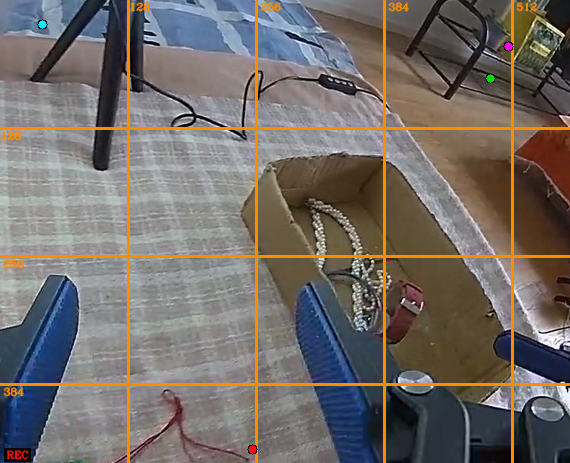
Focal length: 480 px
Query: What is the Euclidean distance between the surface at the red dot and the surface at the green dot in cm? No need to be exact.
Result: Around 270cm.
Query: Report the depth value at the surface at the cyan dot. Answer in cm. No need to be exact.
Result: Around 53cm.
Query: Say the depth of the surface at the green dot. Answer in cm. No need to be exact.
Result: Around 250cm.
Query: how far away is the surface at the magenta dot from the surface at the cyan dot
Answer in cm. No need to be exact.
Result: Around 217cm.
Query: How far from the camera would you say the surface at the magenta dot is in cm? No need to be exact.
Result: Around 204cm.
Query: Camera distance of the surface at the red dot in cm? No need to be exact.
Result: Around 31cm.
